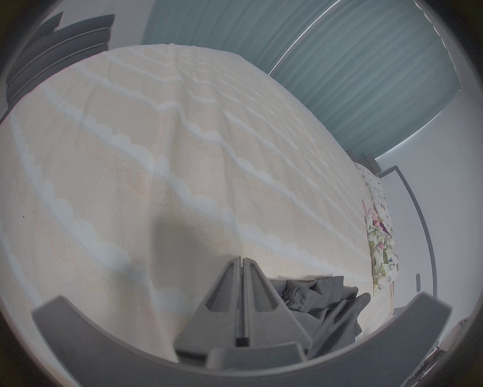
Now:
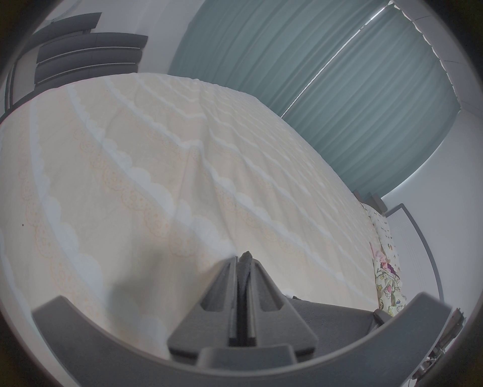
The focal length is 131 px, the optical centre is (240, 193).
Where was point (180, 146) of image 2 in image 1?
[157, 108]
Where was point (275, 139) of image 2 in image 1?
[260, 95]
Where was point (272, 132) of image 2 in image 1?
[257, 88]
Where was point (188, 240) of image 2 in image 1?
[170, 190]
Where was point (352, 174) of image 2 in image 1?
[346, 133]
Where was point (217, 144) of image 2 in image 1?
[196, 102]
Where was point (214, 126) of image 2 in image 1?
[191, 85]
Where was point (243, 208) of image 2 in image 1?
[225, 159]
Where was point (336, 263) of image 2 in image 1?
[325, 214]
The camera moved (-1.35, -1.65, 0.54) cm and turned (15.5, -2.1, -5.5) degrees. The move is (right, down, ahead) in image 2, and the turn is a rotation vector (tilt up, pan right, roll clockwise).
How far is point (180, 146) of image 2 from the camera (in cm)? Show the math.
Same point in image 1: (157, 108)
Lens distortion: too large to triangulate
Estimated depth ≈ 14.3 cm
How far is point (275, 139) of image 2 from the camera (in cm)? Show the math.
Same point in image 1: (260, 95)
Lens distortion: too large to triangulate
Estimated depth ≈ 39.3 cm
